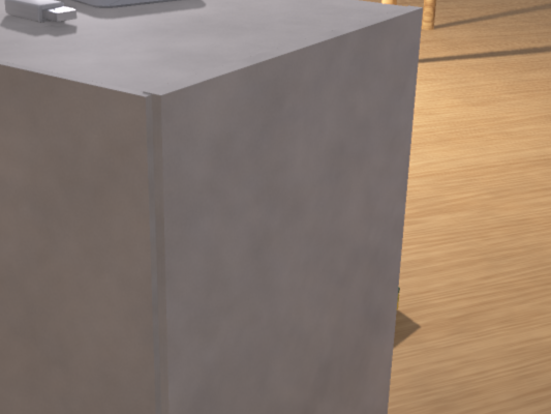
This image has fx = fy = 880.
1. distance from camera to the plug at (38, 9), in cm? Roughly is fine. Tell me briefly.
Maybe 43 cm.
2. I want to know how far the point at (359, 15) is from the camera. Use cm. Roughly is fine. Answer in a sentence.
I'd say 47 cm.
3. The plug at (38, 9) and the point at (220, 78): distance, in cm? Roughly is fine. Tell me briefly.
~13 cm
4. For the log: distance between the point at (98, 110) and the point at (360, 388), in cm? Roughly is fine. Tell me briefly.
Around 29 cm.
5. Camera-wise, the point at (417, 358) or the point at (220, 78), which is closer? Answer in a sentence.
The closer one is the point at (220, 78).
